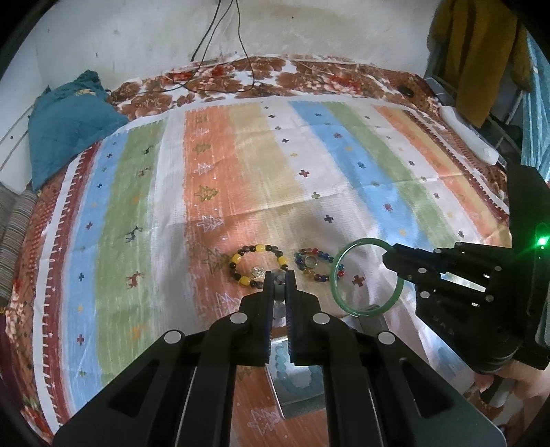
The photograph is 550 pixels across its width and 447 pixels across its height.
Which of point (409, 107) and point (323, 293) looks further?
point (409, 107)

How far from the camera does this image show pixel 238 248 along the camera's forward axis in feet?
1.002

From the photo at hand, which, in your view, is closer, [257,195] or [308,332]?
[308,332]

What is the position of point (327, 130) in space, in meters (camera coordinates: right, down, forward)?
(0.127, -0.252, 0.501)

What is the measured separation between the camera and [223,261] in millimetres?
290

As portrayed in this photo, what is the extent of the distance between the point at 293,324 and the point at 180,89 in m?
0.809

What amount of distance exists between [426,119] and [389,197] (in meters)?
0.690

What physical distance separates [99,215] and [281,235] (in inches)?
14.55

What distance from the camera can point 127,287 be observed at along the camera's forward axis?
250mm

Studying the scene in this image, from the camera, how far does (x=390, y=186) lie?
1.334 feet

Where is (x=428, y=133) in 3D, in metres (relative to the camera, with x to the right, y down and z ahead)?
(0.594, -0.371, 0.620)

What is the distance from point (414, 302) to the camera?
26.2cm

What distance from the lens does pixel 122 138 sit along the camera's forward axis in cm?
44.2

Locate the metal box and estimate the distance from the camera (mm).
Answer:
(295,382), 207 mm

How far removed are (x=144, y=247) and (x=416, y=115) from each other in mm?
1061

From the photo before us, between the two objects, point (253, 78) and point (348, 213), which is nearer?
point (348, 213)

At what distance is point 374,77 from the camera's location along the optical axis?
0.754m

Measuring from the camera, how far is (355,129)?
52.2 cm
